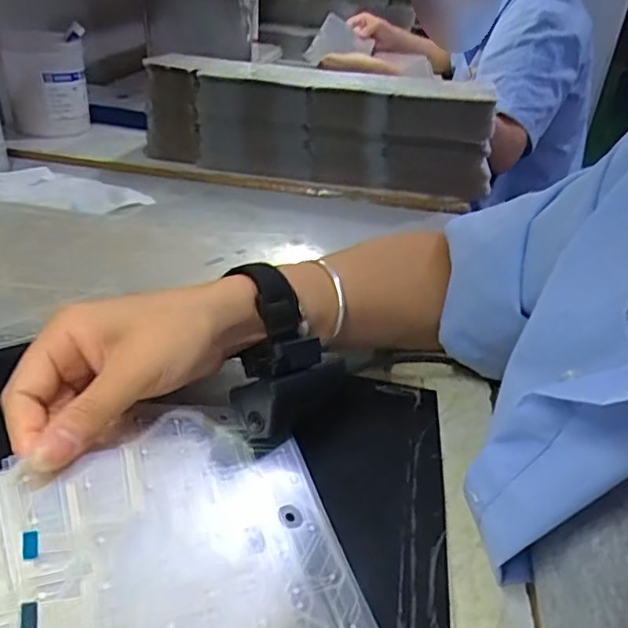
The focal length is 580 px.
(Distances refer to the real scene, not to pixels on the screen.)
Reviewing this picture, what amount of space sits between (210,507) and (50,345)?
0.351 feet

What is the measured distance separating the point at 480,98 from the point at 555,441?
47.3 centimetres

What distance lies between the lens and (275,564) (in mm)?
265

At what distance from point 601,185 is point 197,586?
0.844ft

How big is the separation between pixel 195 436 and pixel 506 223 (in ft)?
0.732

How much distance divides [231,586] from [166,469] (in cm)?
6.3

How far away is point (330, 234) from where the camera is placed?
603mm

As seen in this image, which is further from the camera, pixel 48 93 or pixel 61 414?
pixel 48 93

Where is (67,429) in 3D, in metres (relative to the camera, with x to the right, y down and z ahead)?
(-0.107, 0.050, 0.252)

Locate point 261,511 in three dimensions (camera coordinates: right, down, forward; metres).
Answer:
(-0.026, 0.097, 0.286)

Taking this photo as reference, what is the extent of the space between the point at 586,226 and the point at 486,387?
166mm

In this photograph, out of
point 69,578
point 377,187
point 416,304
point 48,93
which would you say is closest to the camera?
point 69,578

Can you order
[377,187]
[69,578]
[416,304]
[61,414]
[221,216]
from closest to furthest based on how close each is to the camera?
1. [69,578]
2. [61,414]
3. [416,304]
4. [221,216]
5. [377,187]

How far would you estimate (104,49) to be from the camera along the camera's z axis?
3.667ft

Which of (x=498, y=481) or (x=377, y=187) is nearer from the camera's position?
(x=498, y=481)

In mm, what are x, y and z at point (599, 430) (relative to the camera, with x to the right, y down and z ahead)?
(116, 47, 235)

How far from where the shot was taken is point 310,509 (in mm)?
294

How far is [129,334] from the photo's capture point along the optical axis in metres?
0.277

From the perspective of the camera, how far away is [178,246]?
1.775ft

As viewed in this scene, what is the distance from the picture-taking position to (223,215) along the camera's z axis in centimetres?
61.6

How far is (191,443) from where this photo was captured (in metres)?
0.298

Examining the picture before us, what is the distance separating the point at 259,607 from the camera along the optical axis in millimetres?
247

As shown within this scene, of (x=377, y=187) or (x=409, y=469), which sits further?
(x=377, y=187)
